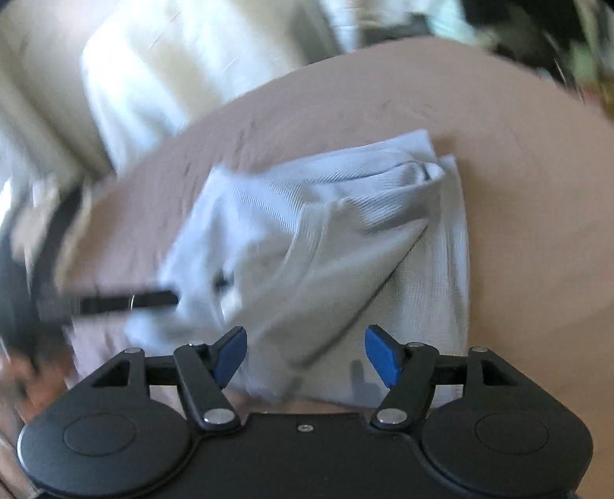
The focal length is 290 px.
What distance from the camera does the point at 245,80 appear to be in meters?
0.935

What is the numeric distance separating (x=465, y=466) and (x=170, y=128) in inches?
48.26

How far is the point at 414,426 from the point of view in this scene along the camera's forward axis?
5.1 cm

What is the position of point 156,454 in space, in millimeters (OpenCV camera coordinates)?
(-28, 38, 38)

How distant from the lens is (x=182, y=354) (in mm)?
84

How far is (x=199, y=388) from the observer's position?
6.4 cm

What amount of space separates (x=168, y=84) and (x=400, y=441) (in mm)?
1182

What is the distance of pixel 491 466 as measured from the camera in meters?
0.033

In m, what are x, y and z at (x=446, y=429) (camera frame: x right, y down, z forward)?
(0.030, 0.038, 0.047)

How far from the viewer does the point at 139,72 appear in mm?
800

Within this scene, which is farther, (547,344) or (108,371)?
(547,344)

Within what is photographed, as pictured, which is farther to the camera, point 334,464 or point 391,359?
point 391,359

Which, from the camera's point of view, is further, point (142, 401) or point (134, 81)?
point (134, 81)

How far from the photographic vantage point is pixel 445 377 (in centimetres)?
7.9

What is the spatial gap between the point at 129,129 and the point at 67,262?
669 mm

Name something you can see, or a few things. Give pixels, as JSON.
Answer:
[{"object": "pale blue garment", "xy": [317, 237]}]

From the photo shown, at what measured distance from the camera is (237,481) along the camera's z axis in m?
0.037

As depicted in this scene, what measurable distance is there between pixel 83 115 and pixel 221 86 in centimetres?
79.2
